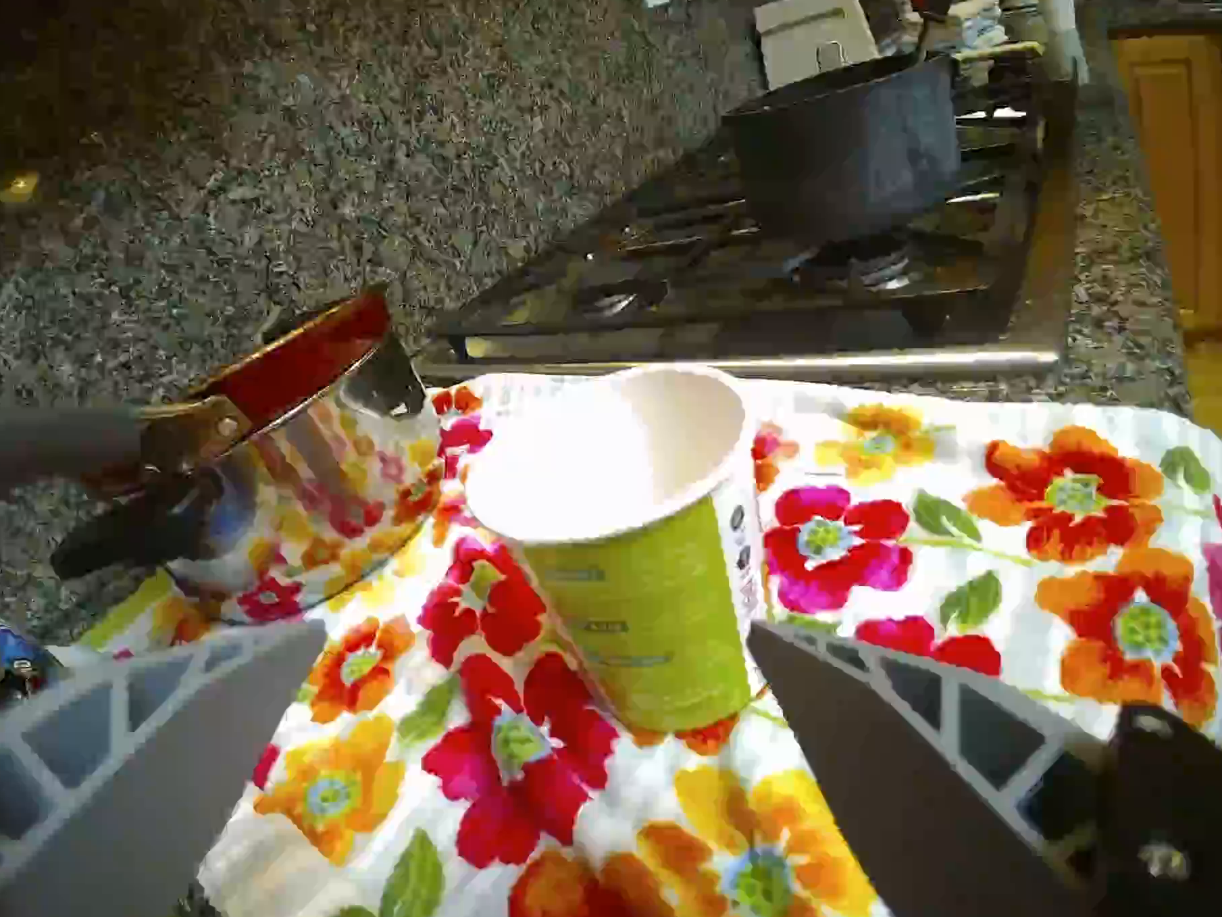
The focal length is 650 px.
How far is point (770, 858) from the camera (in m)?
0.160
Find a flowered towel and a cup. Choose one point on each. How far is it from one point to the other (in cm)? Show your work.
Flowered towel: at (501, 899), depth ≈ 17.9 cm
Cup: at (621, 485), depth ≈ 22.5 cm
Difference in the image plane ≈ 12.5 cm
Depth difference = 22.5 - 17.9 = 4.6 cm
Straight-line distance = sqrt(difference in the image plane^2 + depth difference^2) = sqrt(12.5^2 + 4.6^2) = 13.3 cm
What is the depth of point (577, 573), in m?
0.169
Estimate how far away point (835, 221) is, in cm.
40.9
